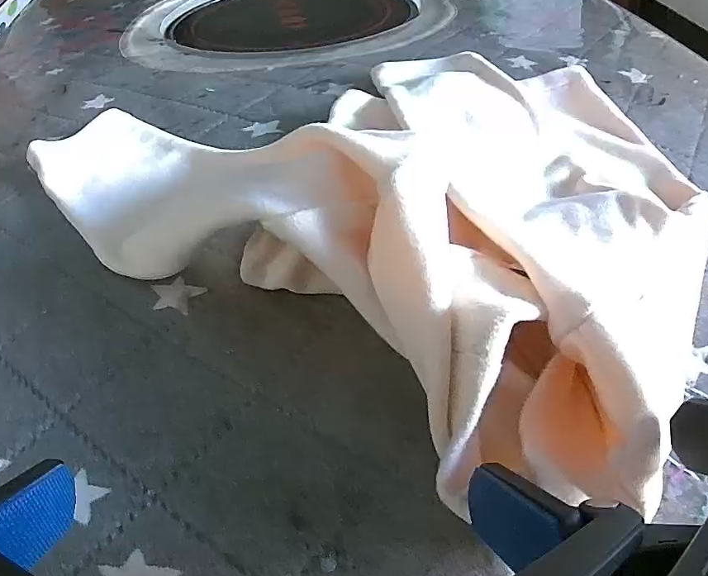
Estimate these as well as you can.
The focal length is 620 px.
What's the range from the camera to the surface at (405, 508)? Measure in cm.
18.0 centimetres.
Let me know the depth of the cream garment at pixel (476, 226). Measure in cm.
19.5 centimetres.
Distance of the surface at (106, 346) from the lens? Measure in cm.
23.2 centimetres.
